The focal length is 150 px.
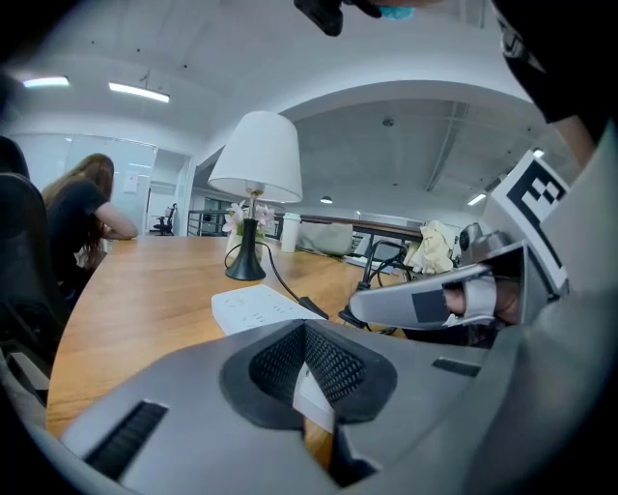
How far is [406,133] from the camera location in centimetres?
230.1

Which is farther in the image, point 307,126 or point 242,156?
point 307,126

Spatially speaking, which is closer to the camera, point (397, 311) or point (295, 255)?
point (397, 311)

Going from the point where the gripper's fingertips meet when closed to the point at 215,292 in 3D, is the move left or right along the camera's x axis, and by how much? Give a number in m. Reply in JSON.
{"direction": "left", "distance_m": 0.167}

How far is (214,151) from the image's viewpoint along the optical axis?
90.16 inches

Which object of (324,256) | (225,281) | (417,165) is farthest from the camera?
(417,165)

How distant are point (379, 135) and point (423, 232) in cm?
328.5

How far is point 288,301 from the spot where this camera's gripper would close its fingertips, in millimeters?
87

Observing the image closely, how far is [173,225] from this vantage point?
353.0cm

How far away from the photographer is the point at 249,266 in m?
0.318

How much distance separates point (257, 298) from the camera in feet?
0.601

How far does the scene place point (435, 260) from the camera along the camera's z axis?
59.9 cm

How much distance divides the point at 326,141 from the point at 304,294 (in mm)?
4128

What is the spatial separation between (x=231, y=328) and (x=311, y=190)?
6599 millimetres

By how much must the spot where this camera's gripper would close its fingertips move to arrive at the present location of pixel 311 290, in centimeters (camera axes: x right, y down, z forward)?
(0.2, 4.0, 19.9)

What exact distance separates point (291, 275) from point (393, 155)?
4.375m

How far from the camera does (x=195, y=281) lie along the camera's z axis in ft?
0.789

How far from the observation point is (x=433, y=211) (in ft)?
13.610

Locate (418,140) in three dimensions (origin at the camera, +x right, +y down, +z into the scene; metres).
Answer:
(2.510, -2.409, 2.351)

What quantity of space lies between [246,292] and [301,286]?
150 mm

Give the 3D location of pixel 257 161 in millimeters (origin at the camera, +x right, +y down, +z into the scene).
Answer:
(-85, -147, 222)

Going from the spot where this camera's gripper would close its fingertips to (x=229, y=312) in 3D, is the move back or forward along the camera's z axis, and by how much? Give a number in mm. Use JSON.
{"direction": "forward", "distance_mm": 32}

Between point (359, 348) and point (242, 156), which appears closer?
point (359, 348)

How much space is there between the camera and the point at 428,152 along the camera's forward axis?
256.9 centimetres

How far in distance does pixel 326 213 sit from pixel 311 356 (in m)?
6.238

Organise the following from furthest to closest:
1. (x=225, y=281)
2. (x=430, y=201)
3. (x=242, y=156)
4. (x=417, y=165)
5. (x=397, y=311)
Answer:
(x=430, y=201)
(x=417, y=165)
(x=225, y=281)
(x=242, y=156)
(x=397, y=311)

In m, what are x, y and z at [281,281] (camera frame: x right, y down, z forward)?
(-0.048, 0.065, 0.272)
